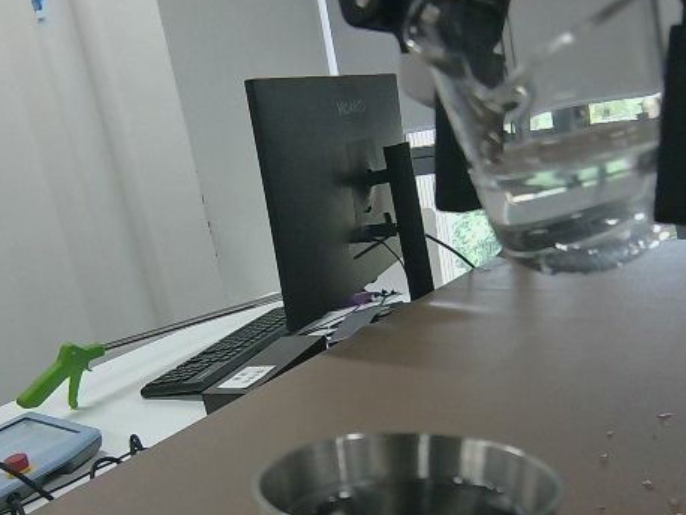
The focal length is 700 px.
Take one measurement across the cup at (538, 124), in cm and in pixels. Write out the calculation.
Physical size ≈ 4.0 cm
Edges: (453, 127), (658, 120)
Size in the image = √((658 - 453)² + (127 - 120)²) = 205 px
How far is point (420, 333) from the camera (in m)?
0.917
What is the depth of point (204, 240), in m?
2.359
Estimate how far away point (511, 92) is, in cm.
11.6
